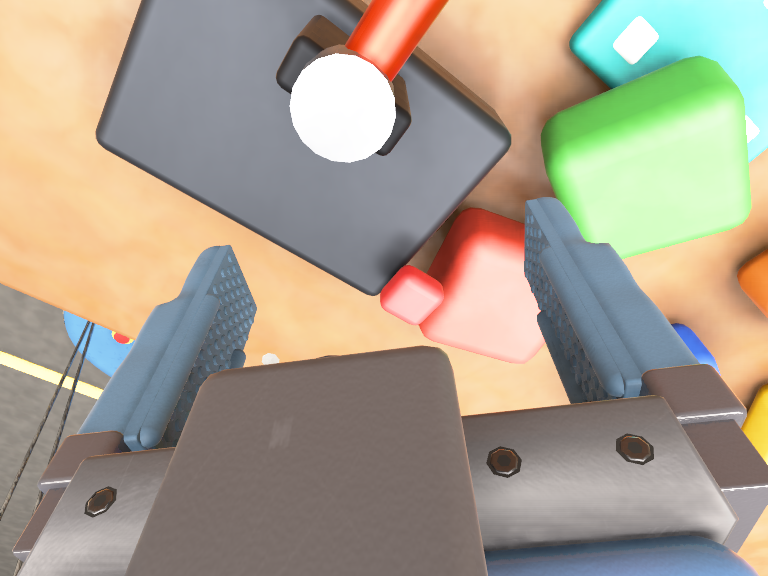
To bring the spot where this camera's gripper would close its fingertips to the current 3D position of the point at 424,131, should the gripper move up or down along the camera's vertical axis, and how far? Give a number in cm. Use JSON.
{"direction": "up", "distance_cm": 6.8}

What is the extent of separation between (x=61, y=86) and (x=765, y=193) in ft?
1.45

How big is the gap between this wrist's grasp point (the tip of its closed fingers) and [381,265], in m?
0.12

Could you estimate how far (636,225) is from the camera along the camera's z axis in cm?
25.7

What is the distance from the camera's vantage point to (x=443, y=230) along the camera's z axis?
326mm

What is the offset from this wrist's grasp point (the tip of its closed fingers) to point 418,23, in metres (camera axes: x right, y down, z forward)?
(0.012, -0.073, -0.011)

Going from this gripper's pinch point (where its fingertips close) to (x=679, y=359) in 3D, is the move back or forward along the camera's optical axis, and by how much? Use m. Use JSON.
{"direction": "back", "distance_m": 0.071}

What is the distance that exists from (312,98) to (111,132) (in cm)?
13.7

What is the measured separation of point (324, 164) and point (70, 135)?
167 millimetres

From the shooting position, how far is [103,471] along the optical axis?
2.99 inches

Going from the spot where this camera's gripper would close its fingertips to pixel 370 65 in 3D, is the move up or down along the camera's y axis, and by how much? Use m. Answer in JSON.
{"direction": "up", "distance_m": 0.062}

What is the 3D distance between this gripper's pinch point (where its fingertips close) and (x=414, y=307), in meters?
0.11

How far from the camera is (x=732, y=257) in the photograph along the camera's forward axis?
341 millimetres

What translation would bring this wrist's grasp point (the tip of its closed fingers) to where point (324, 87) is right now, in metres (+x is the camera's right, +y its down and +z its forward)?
(-0.019, -0.056, -0.004)

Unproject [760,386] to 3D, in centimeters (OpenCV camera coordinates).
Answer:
(34.2, 8.9, 42.5)

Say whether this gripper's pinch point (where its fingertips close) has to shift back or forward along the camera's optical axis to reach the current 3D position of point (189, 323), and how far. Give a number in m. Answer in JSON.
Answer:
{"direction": "back", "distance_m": 0.036}

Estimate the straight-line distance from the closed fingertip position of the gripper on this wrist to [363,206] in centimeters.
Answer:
10.8

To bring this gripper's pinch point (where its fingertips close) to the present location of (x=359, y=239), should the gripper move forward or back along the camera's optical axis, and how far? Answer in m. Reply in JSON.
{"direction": "forward", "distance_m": 0.114}

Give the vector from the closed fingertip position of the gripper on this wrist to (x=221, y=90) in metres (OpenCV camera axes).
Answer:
(-0.076, -0.084, 0.064)

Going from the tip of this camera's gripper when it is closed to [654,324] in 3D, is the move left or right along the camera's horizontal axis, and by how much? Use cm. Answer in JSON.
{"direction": "right", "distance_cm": 5.6}
